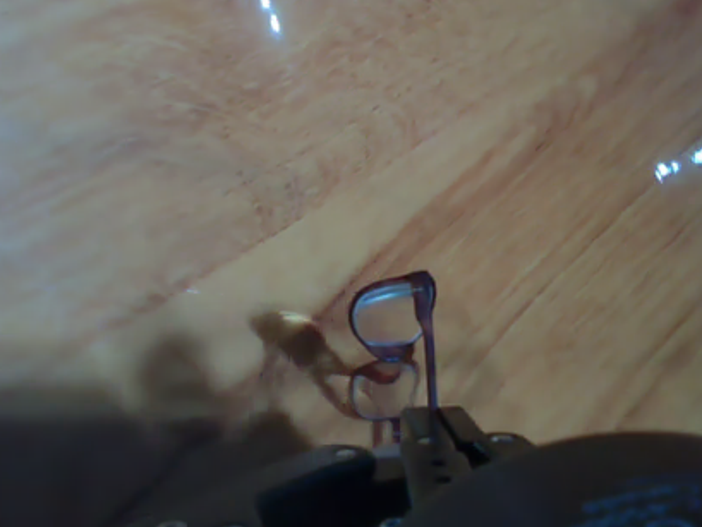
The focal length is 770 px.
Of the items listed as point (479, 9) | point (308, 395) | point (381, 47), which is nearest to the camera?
point (308, 395)

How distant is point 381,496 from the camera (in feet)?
0.45

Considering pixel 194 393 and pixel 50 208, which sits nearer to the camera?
pixel 50 208

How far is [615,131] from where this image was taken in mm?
441

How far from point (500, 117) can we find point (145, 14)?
0.608 ft

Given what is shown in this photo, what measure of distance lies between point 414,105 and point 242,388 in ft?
0.50

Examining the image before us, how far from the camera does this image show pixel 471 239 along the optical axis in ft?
1.24

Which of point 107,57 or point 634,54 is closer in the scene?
point 107,57

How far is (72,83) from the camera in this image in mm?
271

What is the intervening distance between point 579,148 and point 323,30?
16.6 centimetres

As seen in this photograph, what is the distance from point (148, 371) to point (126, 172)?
7.4 centimetres

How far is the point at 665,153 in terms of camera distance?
0.47 metres

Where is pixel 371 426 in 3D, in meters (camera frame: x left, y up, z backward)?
(-0.009, -0.071, -0.338)

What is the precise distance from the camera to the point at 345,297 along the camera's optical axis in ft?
1.10

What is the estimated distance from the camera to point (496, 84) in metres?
0.39

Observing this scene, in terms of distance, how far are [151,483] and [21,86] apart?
14.9 centimetres

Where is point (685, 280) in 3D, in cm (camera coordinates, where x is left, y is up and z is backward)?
(-19.6, -1.0, -47.2)

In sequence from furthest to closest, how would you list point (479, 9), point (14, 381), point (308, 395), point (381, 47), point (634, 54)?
point (634, 54) → point (479, 9) → point (381, 47) → point (308, 395) → point (14, 381)

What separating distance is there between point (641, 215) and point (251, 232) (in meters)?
0.25

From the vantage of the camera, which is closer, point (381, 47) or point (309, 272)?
point (309, 272)

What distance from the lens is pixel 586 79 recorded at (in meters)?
0.43

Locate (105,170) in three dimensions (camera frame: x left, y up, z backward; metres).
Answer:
(0.089, 0.034, -0.276)

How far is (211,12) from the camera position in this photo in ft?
0.99
